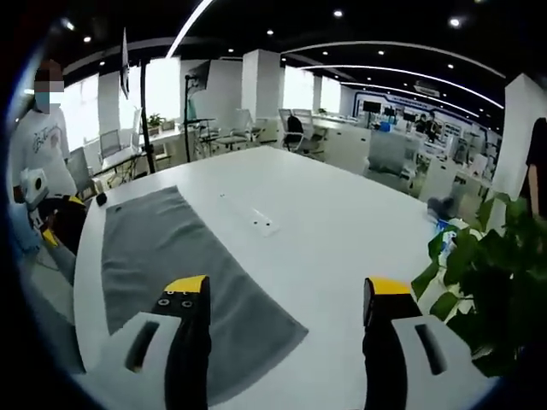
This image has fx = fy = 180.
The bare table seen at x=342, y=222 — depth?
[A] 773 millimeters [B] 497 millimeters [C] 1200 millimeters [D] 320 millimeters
[B]
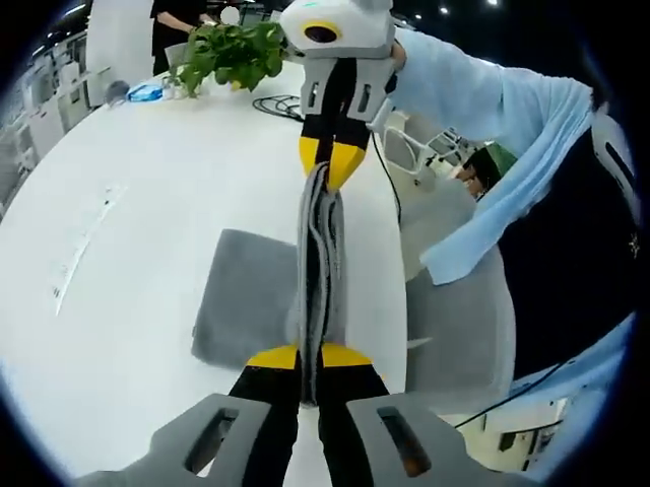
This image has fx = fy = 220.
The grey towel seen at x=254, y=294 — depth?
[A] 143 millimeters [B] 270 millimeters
[B]
